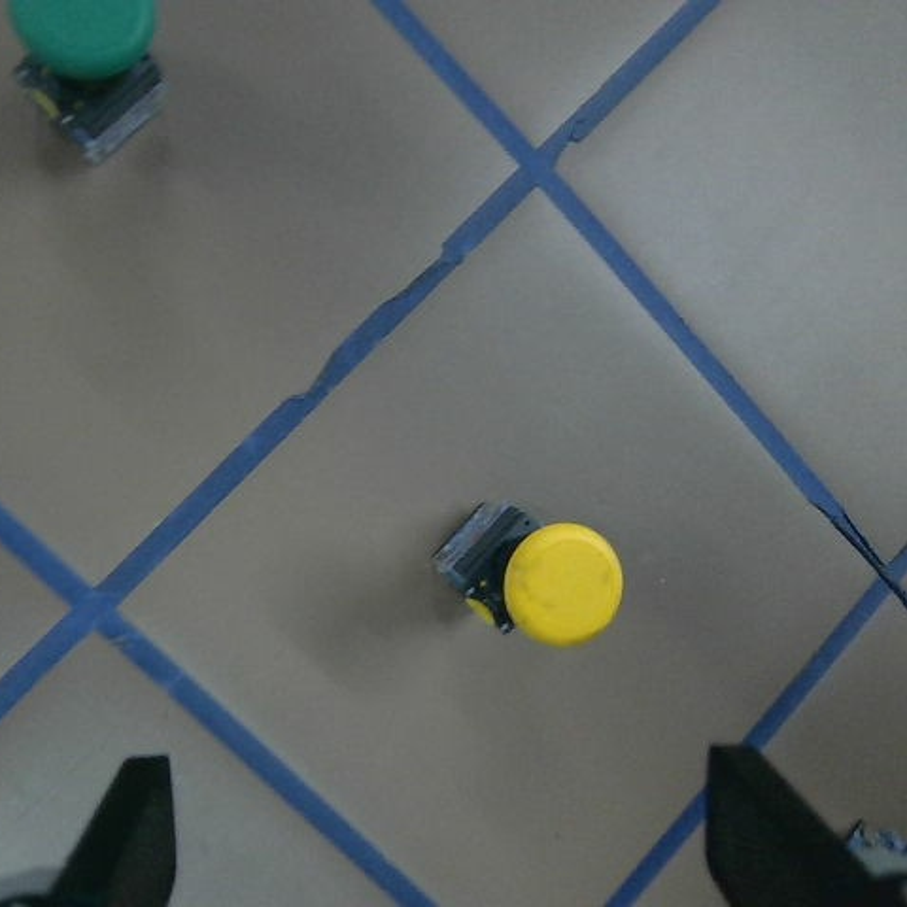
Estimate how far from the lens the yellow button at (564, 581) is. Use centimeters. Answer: Close to 26.9 centimeters.
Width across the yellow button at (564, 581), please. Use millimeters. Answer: It's about 37 millimeters across.
